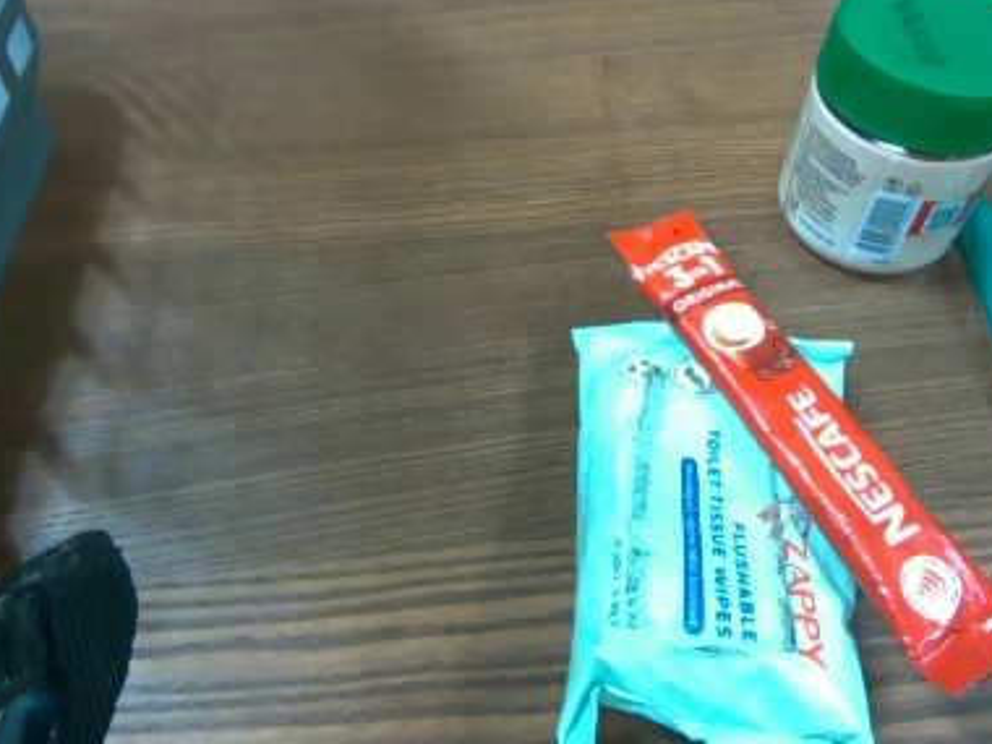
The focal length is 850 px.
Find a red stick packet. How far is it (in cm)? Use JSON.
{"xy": [938, 599], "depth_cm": 19.8}
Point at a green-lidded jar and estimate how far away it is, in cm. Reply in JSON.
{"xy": [930, 69], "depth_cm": 24.7}
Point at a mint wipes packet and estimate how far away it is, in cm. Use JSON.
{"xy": [716, 651], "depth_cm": 18.9}
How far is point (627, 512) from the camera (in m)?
0.212
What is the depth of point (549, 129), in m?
0.349
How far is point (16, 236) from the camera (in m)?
0.299
